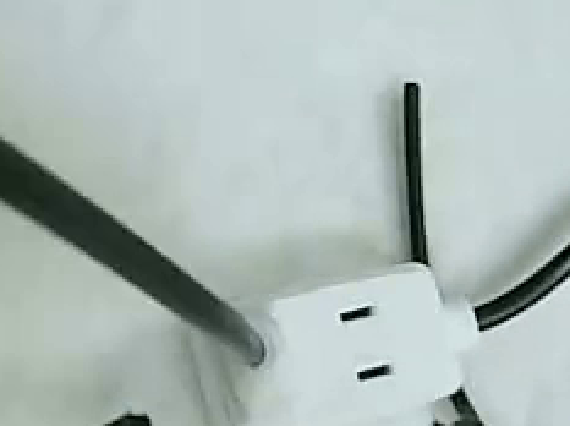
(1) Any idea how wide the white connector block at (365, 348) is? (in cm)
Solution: 2.7 cm
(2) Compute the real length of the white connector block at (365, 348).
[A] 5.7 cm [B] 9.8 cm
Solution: A
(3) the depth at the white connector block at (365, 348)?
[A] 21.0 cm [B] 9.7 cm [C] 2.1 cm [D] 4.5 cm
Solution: A
